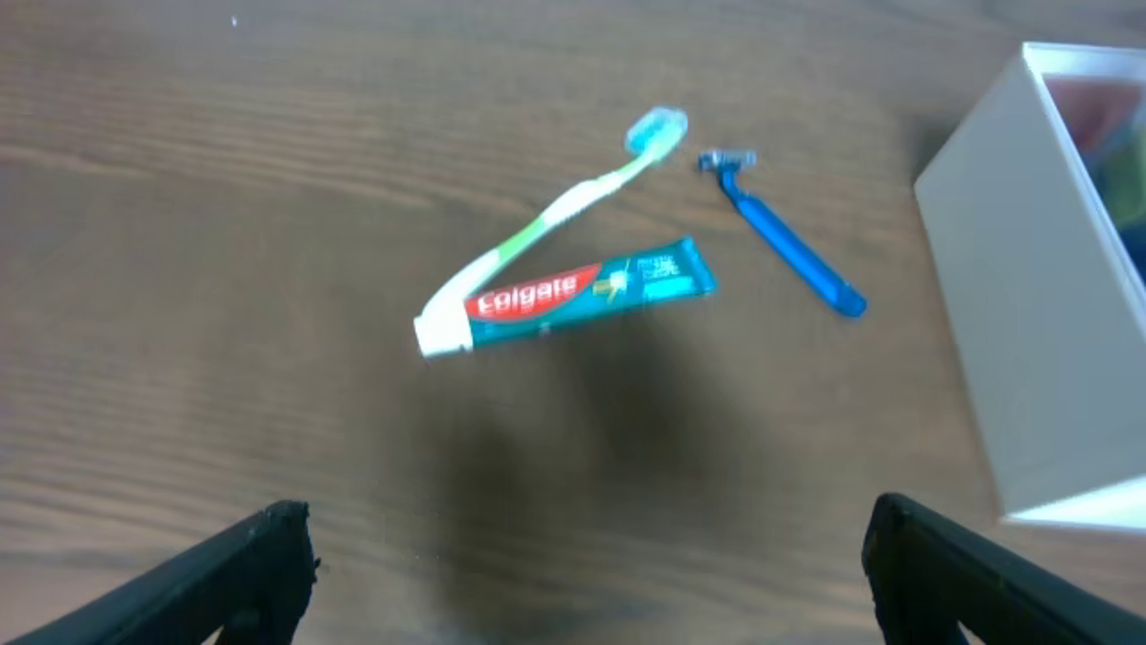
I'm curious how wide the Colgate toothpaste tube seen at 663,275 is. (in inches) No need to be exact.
1 inch
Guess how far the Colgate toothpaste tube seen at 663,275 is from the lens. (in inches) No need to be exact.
11 inches
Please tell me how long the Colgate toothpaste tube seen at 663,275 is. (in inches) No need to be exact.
6 inches
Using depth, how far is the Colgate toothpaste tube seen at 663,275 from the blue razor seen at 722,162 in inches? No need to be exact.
3 inches
